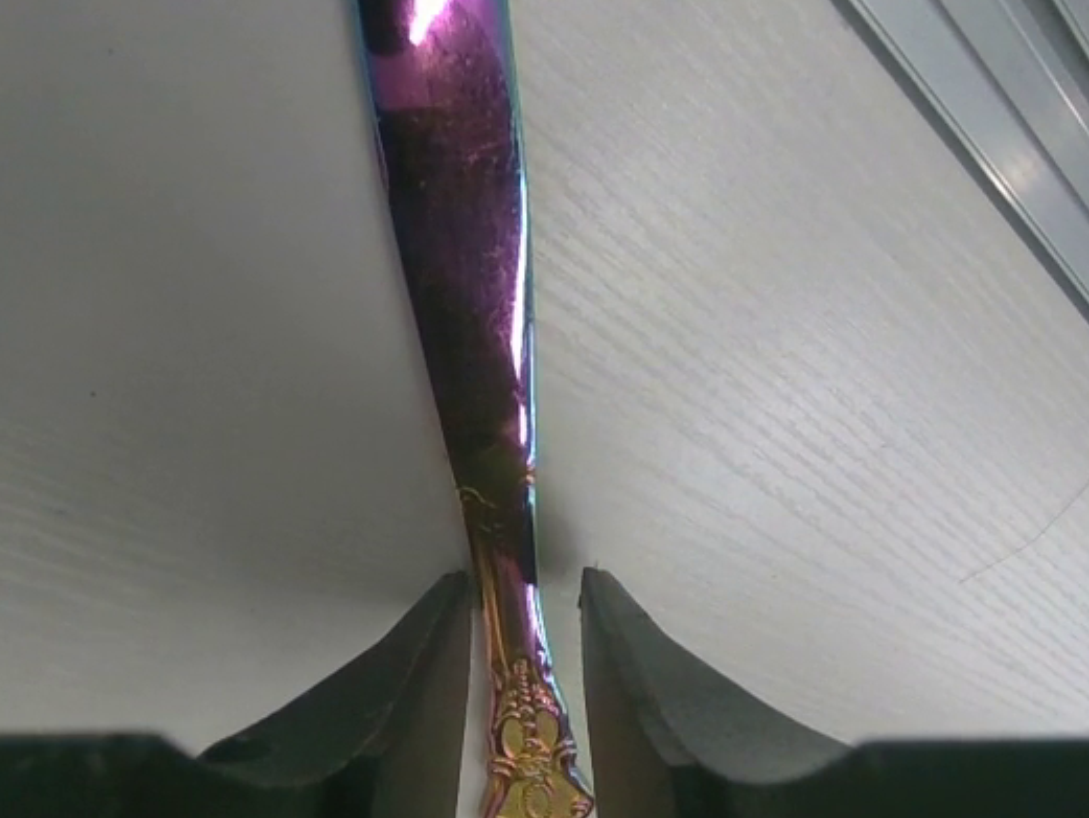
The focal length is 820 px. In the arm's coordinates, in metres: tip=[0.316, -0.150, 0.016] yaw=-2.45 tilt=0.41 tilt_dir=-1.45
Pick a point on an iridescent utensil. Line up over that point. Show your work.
Iridescent utensil: at (435, 34)
Spot straight below the gripper: (521, 590)
Offset right in the image ≈ -0.011 m
Offset up in the image ≈ 0.089 m
Image right, in the arm's axes = (cos(yaw), sin(yaw)) = (cos(-2.45), sin(-2.45)) = (-0.770, -0.638)
Image up, in the arm's axes = (-sin(yaw), cos(yaw)) = (0.638, -0.770)
Move = offset right × image right + offset up × image up = -0.011 × (-0.770, -0.638) + 0.089 × (0.638, -0.770) = (0.065, -0.062) m
Target = tip + move = (0.316, -0.150) + (0.065, -0.062) = (0.381, -0.212) m
Length of the move = √(0.065² + (-0.062)²) = 0.090 m
Lined up already (within 0.02 m)? 0.090 ≥ 0.02, so no
